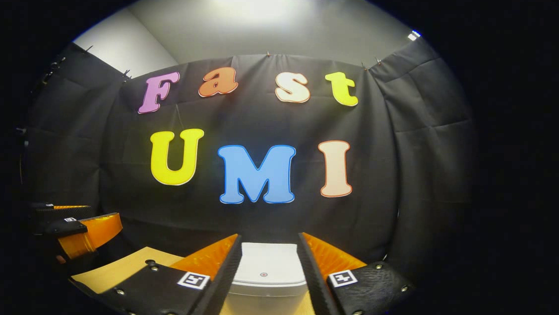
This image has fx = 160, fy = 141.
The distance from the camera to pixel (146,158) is fifty-eight centimetres.
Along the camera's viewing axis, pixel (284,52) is eighty-six centimetres out.
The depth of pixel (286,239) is sixty-five centimetres.
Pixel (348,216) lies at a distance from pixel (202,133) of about eighty-five centimetres.
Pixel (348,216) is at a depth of seventy centimetres.
